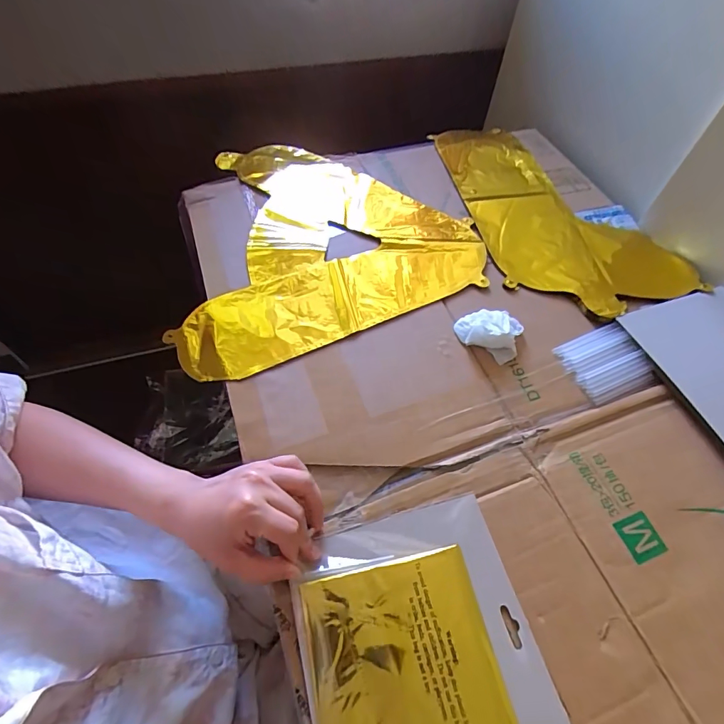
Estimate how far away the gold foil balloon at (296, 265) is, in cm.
52.5
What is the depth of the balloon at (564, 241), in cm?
57.9
